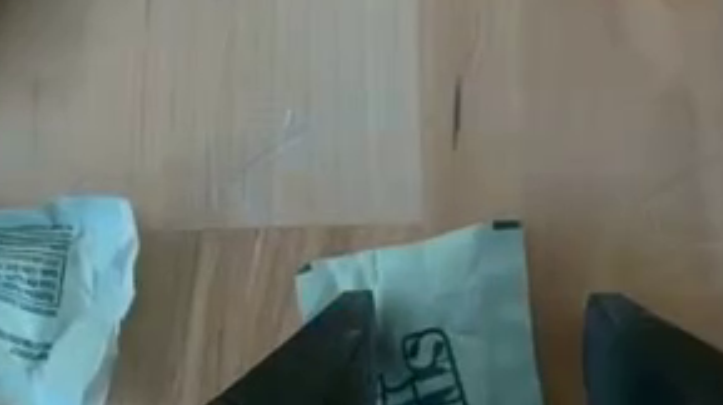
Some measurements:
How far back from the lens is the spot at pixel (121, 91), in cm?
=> 12.3
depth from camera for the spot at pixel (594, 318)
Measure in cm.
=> 10.1
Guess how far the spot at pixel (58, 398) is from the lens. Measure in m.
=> 0.117
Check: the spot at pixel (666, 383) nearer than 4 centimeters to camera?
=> Nope
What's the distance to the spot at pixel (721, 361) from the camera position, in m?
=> 0.082
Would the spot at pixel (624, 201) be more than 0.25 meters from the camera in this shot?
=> Nope
